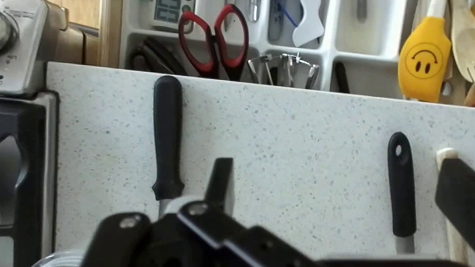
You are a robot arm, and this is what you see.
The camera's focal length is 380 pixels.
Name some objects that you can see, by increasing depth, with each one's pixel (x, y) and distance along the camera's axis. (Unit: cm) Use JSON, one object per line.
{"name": "black handled utensil", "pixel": [168, 185], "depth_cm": 40.8}
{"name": "black handled utensil", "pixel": [400, 168], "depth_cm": 42.1}
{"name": "red scissors", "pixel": [233, 67], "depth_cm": 51.5}
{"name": "black handled utensil", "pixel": [340, 70], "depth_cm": 54.7}

